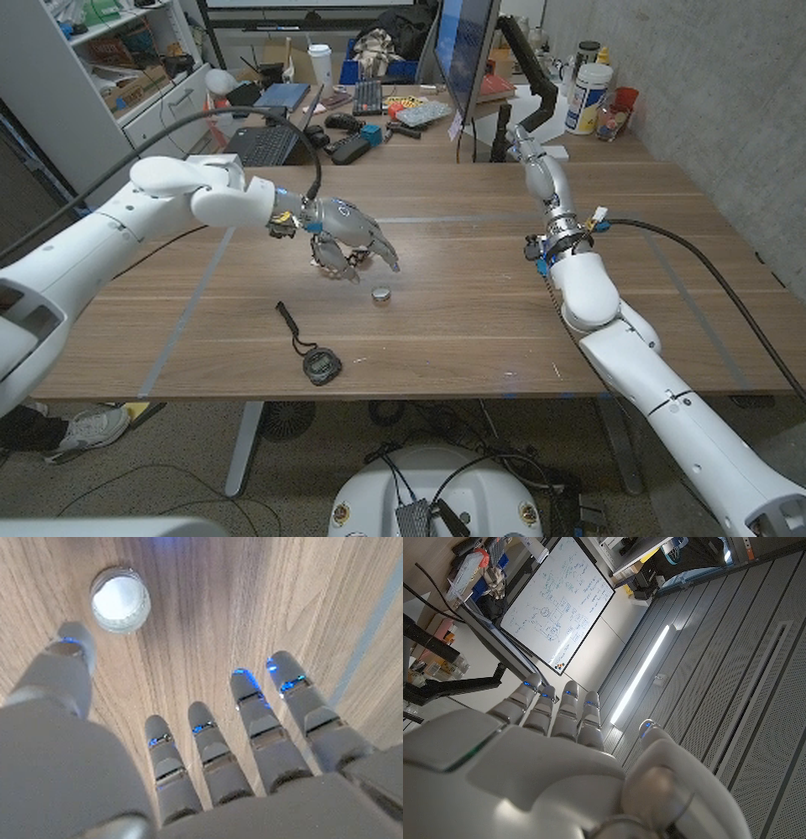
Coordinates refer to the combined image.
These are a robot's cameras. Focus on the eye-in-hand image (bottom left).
[request] Planning a pinch grasp on the cap at pixel (119, 600): how wide is it? Tell me briefly.
[reply] I'd estimate 1.5 inches.
